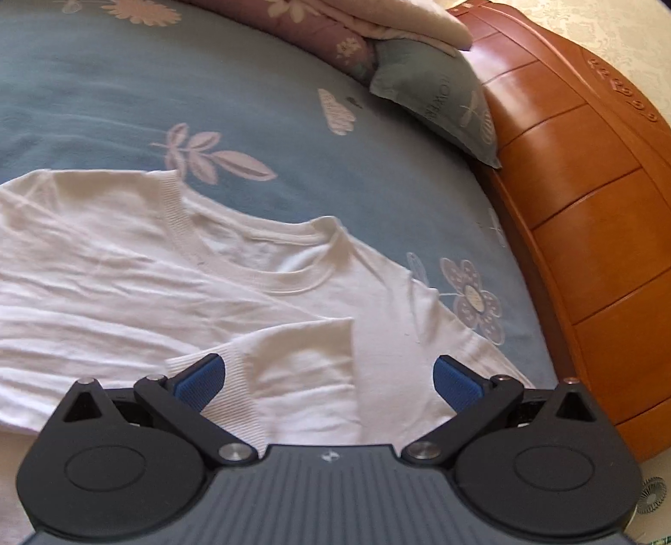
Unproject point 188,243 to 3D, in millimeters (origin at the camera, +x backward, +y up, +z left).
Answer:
(-215, 21, 107)

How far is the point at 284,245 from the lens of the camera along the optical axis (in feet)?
0.891

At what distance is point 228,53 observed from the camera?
0.396 meters

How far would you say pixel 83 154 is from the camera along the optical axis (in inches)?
7.44

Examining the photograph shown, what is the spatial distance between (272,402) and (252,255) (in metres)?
0.114

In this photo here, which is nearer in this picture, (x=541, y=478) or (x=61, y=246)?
(x=541, y=478)

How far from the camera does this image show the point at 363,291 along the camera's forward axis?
1.001 feet

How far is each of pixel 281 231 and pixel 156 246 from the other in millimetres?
113

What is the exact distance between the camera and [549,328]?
2.011 ft

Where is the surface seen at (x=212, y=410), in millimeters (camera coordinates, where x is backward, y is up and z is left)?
(-165, -81, 72)

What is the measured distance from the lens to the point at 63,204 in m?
0.162

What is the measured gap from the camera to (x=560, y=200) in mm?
652

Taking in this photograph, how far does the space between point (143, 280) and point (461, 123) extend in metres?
0.768

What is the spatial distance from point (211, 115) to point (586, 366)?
2.701 ft

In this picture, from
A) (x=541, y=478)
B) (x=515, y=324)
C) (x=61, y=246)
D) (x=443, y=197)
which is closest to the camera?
(x=541, y=478)

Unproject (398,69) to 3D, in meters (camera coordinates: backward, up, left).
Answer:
(-0.595, 0.449, -0.140)

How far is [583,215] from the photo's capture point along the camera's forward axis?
1.974 feet

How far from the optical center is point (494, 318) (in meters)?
0.478

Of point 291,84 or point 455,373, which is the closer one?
point 455,373

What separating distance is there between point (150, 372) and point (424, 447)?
161 millimetres

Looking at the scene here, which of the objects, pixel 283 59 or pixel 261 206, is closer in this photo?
pixel 261 206

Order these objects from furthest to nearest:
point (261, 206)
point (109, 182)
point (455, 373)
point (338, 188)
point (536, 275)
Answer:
point (536, 275), point (338, 188), point (261, 206), point (109, 182), point (455, 373)

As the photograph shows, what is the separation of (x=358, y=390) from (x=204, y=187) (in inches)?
8.34
